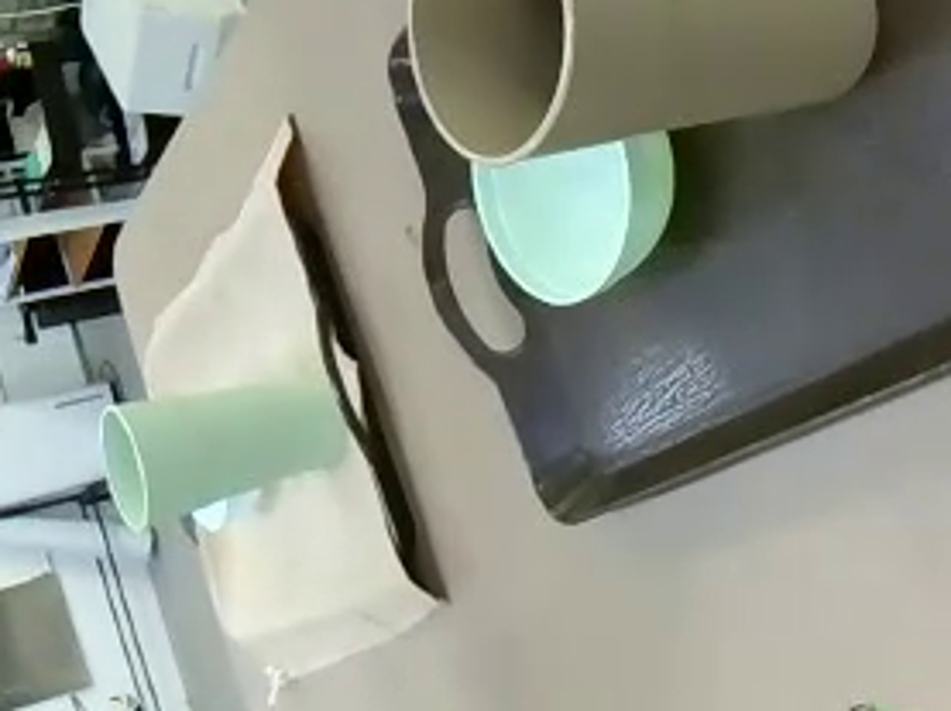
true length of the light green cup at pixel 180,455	16.3 centimeters
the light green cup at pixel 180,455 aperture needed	7.1 centimeters
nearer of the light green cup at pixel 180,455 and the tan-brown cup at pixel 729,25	The tan-brown cup
